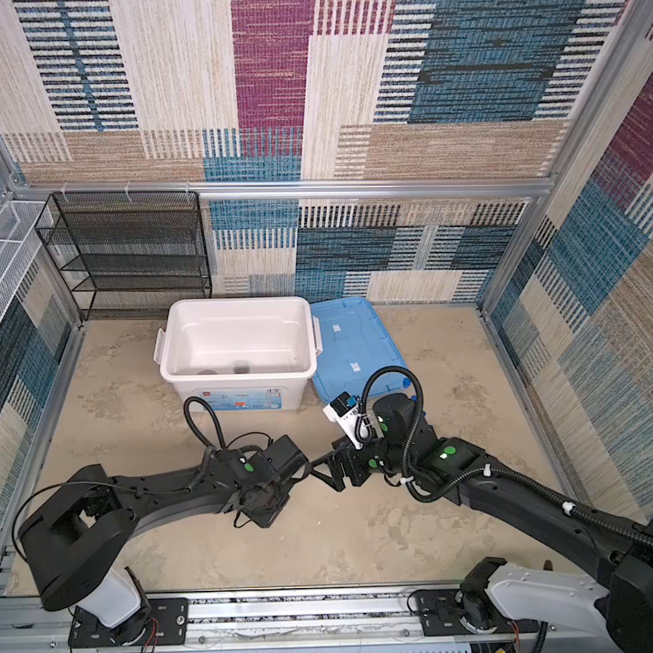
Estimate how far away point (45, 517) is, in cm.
46.2
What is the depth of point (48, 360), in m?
1.118
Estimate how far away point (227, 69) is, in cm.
79.4
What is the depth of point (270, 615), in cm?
75.9
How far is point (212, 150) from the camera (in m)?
0.922
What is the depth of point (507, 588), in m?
0.611
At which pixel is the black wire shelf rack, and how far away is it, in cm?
(117, 254), 112.2 cm
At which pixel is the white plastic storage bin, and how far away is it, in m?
(225, 353), 1.120 m
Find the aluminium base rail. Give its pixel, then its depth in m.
(436, 633), 0.726 m
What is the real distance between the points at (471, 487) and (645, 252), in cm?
56.5
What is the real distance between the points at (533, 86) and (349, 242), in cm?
48.1
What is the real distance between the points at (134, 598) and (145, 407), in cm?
48.8
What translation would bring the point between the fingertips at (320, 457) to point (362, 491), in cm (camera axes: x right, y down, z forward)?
5.7, 3.5, -9.1
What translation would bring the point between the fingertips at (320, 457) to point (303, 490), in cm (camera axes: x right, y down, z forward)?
-2.2, 9.8, 11.3
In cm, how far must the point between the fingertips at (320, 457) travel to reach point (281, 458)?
15.9
